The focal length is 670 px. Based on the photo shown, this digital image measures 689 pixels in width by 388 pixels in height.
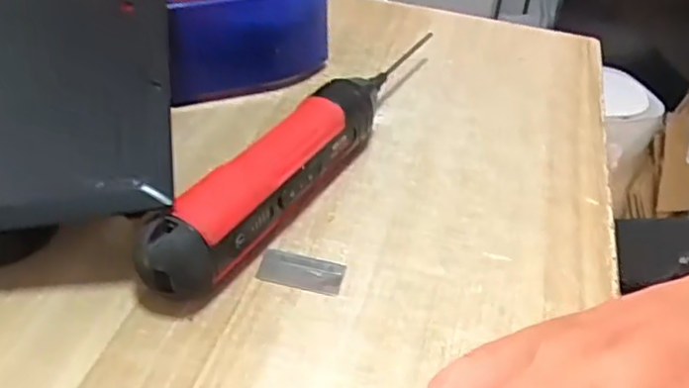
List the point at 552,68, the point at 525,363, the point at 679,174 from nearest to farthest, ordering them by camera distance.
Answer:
the point at 525,363, the point at 552,68, the point at 679,174

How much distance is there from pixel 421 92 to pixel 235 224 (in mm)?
200

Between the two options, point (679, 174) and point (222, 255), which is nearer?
point (222, 255)

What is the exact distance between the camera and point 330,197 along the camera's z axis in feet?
1.146

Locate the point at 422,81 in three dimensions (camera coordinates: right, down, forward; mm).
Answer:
(53, -76, 451)

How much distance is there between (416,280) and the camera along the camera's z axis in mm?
309

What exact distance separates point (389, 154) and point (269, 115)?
0.258 feet

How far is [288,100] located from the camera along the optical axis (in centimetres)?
41.8

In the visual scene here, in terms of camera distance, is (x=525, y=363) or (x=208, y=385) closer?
(x=525, y=363)

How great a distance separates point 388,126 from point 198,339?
0.187 meters

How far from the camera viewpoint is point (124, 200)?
0.275m

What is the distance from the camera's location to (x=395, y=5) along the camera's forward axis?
1.708ft

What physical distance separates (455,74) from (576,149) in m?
0.101

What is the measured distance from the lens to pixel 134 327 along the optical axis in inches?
10.86

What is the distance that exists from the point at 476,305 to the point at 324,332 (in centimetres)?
7.1

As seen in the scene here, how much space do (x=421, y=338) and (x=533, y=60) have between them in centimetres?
28.4

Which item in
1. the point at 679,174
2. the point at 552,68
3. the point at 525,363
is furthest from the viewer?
the point at 679,174

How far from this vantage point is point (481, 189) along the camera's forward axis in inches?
14.31

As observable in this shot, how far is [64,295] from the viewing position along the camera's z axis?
0.285 m

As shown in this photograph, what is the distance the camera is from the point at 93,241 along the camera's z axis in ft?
1.001

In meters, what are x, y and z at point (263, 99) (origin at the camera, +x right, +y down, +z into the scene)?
(-0.050, -0.059, 0.414)

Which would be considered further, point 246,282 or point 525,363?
point 246,282

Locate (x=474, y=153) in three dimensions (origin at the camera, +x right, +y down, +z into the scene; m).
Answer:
(0.076, -0.023, 0.388)
